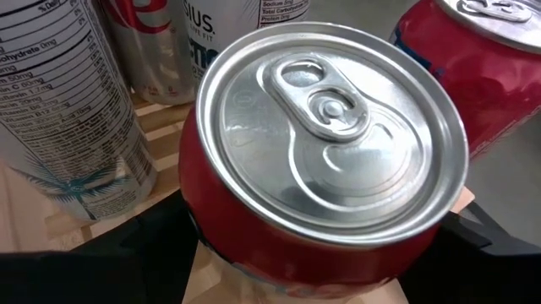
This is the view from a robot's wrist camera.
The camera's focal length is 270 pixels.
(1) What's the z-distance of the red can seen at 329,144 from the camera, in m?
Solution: roughly 0.064 m
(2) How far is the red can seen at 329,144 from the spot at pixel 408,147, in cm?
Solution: roughly 2.1 cm
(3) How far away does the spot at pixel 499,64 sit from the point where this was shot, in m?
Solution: roughly 0.087 m
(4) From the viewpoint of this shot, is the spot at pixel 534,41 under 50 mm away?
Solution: nope
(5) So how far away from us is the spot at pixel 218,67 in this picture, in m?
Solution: roughly 0.070 m
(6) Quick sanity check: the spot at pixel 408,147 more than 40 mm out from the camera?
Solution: yep
